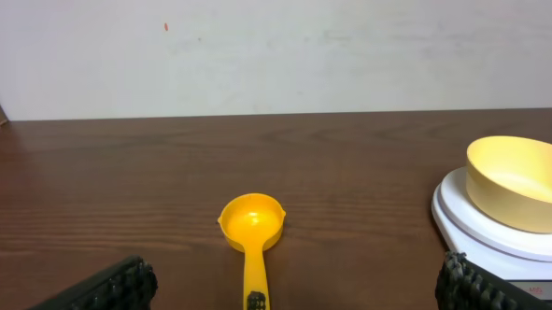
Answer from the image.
To reach the white scale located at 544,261, the hand has to go right.
Seen from the wrist camera, the yellow scoop located at 251,218 is offset from the fingertips by 2 inches left.
For the fingertips to be even with the white scale, the arm must advance 5 inches.
By my estimate, the yellow scoop located at 251,218 is 13 inches from the camera.
